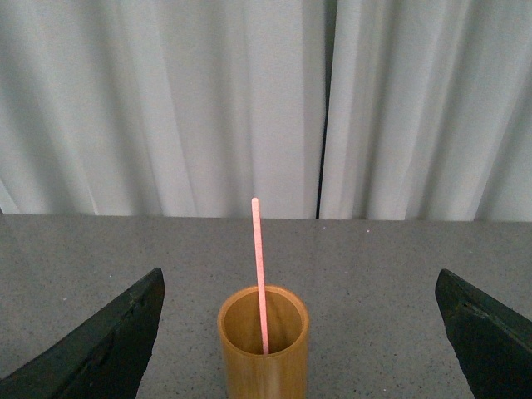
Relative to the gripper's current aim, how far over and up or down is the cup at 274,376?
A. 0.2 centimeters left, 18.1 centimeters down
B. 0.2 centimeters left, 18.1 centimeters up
A
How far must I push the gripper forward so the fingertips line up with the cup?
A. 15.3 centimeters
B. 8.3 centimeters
B
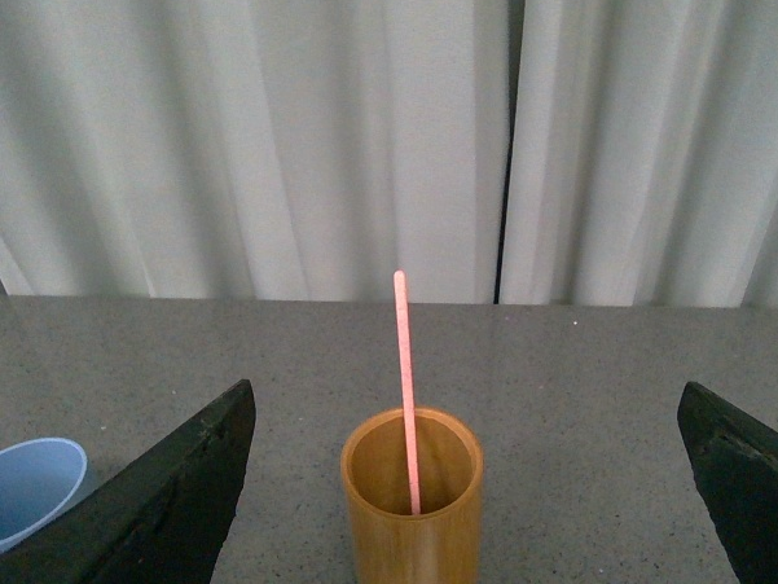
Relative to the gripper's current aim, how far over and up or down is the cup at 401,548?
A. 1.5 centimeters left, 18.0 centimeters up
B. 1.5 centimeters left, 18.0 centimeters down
B
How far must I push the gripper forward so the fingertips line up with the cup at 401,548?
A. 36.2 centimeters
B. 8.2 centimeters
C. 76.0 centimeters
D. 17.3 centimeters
B
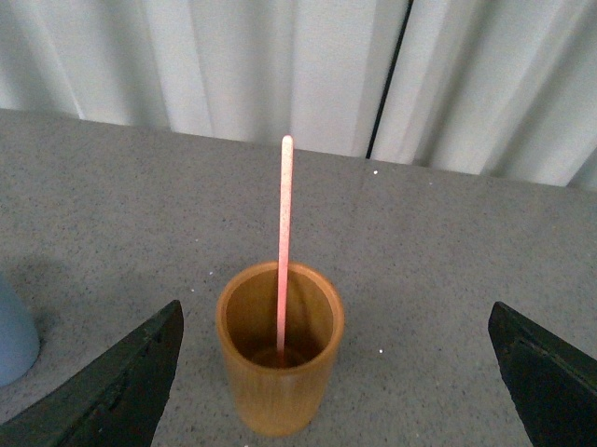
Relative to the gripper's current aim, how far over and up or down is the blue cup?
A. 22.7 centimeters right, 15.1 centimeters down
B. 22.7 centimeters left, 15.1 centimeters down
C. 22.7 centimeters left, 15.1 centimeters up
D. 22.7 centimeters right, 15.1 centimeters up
B
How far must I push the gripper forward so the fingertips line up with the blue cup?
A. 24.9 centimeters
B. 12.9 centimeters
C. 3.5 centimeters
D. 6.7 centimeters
B
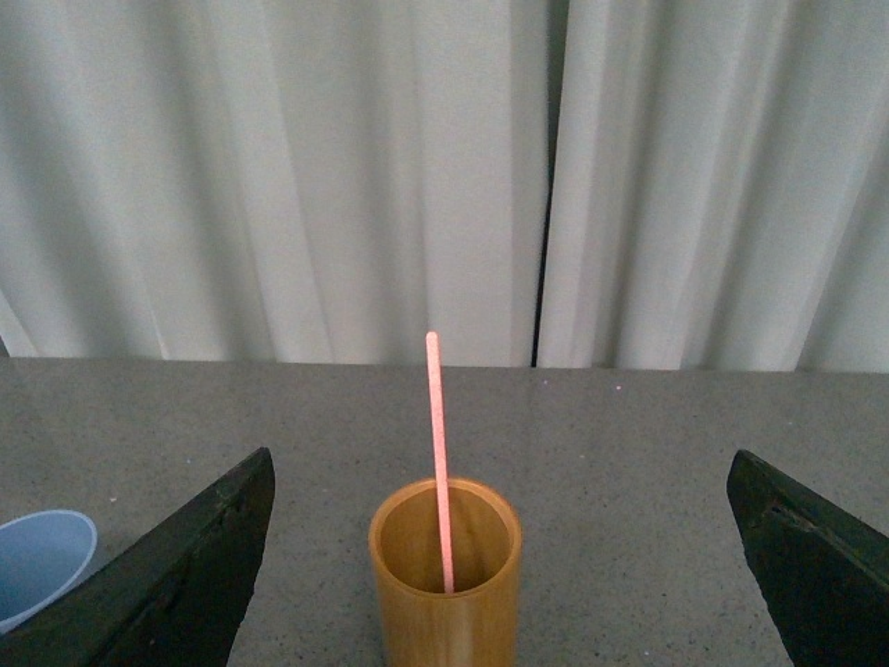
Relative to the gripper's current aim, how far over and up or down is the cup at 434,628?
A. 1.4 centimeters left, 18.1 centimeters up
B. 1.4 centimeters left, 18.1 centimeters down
B
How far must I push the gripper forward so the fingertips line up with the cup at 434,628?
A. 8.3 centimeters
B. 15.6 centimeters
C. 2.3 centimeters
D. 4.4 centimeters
A
